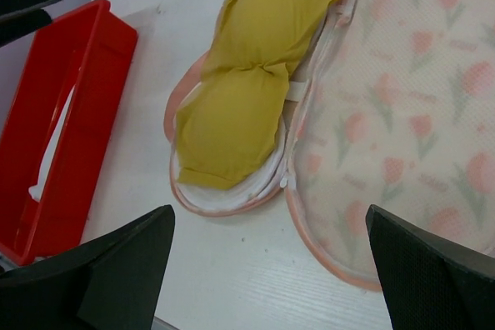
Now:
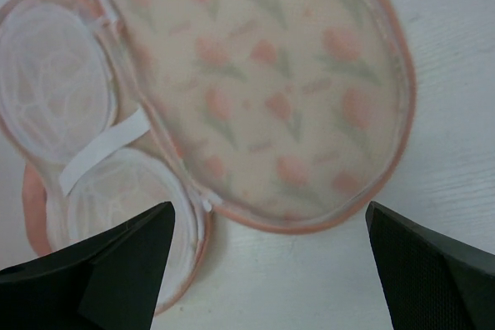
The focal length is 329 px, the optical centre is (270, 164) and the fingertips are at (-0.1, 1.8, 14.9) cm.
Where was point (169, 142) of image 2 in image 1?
[301, 121]
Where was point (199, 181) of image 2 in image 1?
[293, 163]
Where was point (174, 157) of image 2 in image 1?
[294, 134]
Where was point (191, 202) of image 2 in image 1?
[276, 170]
